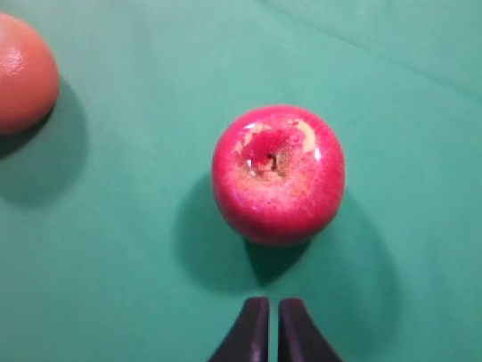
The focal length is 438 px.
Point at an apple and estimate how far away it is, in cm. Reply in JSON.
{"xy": [278, 174], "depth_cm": 22.9}
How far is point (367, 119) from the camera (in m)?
0.30
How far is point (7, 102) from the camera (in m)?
0.26
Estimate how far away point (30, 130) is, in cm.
30.4
